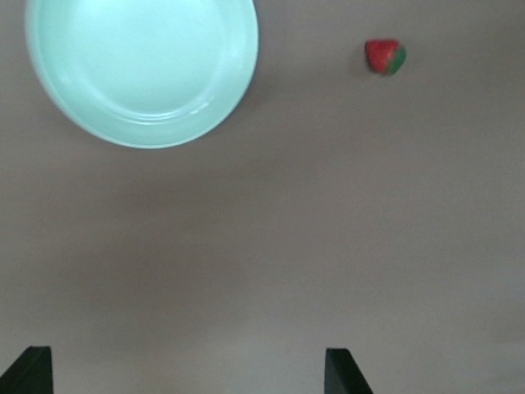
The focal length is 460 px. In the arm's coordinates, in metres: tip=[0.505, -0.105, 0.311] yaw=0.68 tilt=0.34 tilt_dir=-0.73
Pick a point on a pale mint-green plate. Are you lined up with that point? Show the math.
Pale mint-green plate: pixel (142, 23)
Going straight down, the gripper lands at: (189, 121)
Gap right in the picture ~ -0.038 m
Gap up in the picture ~ 0.088 m
Picture right, in the arm's axes = (cos(yaw), sin(yaw)) = (cos(0.68), sin(0.68)) = (0.778, 0.629)
Picture up, in the arm's axes = (-sin(yaw), cos(yaw)) = (-0.629, 0.778)
Move = gap right * picture right + gap up * picture up = -0.038 * (0.778, 0.629) + 0.088 * (-0.629, 0.778) = (-0.085, 0.045) m
New position = tip + move = (0.505, -0.105) + (-0.085, 0.045) = (0.420, -0.060) m
Distance to move = sqrt((-0.085)**2 + 0.045**2) = 0.096 m
Lined up (within 0.02 m)? 0.096 >= 0.02, so no
